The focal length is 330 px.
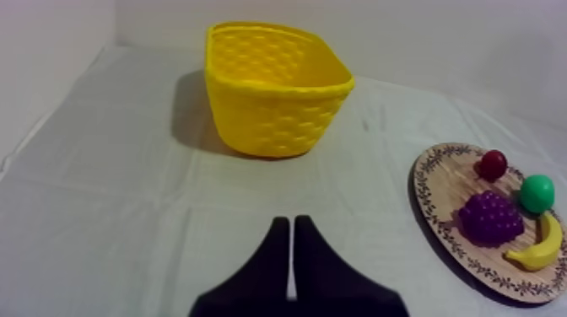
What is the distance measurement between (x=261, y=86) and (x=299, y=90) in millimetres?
43

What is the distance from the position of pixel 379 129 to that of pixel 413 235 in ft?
0.748

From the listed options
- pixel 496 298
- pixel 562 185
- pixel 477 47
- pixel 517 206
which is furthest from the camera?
pixel 477 47

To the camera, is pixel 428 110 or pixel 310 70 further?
pixel 428 110

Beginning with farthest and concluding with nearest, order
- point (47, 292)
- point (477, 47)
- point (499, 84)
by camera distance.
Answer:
point (499, 84), point (477, 47), point (47, 292)

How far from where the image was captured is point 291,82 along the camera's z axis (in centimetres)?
57.4

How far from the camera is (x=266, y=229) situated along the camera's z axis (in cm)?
34.6

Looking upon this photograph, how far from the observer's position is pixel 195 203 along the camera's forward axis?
35.7 centimetres

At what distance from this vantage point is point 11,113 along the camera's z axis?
1.103 ft

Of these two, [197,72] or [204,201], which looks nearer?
[204,201]

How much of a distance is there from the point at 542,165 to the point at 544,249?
36.3 cm

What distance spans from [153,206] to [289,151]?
189 mm

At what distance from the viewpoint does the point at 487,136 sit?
0.619m

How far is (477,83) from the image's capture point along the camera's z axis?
710 mm

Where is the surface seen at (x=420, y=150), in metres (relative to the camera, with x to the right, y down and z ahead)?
(0.233, -0.018, 0.521)

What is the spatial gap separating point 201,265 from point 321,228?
0.459ft

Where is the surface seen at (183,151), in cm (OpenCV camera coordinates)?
(-13.2, -1.3, 42.0)

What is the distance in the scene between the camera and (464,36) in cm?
63.9

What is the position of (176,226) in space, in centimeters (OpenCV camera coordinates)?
(-11.3, 6.9, 32.8)

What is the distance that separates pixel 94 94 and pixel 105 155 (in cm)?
17.3

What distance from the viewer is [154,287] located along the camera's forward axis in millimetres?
270

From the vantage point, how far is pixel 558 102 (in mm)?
731

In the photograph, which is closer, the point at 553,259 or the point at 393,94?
the point at 553,259
